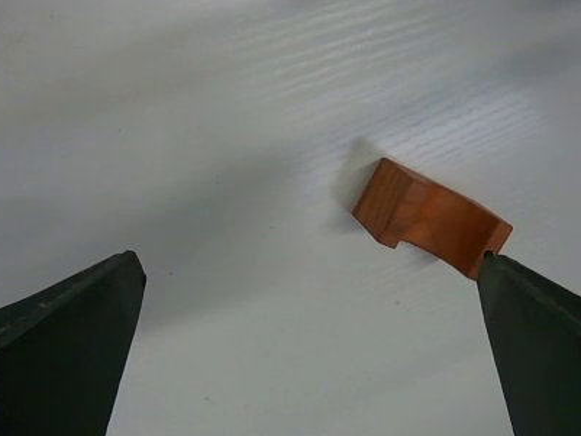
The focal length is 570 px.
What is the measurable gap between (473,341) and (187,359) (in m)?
0.150

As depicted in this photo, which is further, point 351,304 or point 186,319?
point 351,304

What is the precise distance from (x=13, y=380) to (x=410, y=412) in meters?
0.252

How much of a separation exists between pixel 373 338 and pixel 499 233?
0.082 meters

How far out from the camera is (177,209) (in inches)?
8.91

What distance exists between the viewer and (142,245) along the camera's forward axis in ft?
0.749

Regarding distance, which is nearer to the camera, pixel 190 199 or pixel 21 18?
pixel 21 18

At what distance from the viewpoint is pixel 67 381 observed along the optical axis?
4.49 inches

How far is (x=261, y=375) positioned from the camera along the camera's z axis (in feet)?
0.885

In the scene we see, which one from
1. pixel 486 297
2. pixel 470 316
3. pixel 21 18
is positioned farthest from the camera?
pixel 470 316

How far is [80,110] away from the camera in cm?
20.2

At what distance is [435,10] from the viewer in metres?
0.222

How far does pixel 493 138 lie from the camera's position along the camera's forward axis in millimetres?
254

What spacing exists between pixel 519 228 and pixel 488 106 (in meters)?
0.069

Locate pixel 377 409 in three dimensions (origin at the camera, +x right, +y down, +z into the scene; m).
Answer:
(0.046, 0.101, 0.300)

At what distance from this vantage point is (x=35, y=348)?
0.102 metres

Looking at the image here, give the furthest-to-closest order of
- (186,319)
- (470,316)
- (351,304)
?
(470,316), (351,304), (186,319)

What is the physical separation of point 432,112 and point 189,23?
107 millimetres

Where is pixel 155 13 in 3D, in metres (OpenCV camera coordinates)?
(-0.046, -0.070, 0.196)

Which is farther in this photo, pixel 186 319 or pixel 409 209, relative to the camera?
pixel 186 319

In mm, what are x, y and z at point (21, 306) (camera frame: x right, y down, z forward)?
(-50, 16, 110)

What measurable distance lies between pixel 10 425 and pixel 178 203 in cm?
13.6

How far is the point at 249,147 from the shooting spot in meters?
0.224
